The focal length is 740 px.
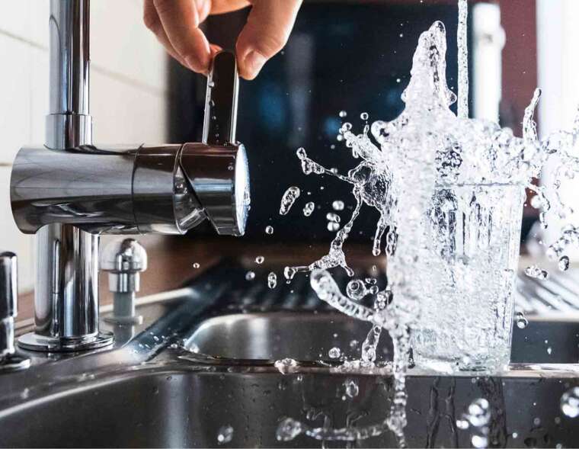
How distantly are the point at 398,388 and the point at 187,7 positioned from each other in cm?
39

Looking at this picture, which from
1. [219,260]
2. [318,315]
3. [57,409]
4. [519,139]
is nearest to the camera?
[57,409]

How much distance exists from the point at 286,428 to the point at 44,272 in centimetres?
22

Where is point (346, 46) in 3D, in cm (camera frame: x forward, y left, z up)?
(148, -11, 36)

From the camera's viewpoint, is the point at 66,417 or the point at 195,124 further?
the point at 195,124

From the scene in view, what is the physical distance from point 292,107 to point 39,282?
3.18 ft

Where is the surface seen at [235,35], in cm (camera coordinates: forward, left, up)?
(149, 11, 38)

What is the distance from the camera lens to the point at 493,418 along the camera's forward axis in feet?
1.78

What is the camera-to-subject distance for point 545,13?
149 cm

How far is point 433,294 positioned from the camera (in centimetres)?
60

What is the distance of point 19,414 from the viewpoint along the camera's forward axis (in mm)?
479

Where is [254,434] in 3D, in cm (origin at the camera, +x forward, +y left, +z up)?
(56, 3, -16)

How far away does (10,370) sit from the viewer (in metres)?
0.53

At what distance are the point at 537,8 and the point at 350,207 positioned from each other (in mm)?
564

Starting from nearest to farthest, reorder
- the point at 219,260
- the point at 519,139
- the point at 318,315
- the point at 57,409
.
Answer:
the point at 57,409
the point at 519,139
the point at 318,315
the point at 219,260

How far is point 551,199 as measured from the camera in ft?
4.84

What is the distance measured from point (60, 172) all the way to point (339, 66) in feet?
3.35

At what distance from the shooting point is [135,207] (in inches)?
20.9

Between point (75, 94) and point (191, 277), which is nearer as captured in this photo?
point (75, 94)

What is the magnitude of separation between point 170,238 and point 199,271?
28 cm

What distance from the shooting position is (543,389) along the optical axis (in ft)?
1.83

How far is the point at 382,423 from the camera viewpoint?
56 cm

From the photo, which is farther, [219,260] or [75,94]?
[219,260]
